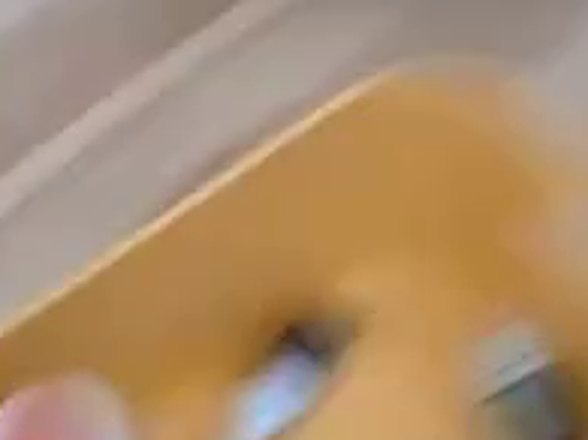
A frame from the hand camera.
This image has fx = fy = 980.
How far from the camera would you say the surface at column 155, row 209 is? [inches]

12.8 inches

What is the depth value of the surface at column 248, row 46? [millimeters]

367 millimeters

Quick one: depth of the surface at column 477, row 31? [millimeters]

384 millimeters

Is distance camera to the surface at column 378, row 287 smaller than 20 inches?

yes

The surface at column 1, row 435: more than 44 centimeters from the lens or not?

no

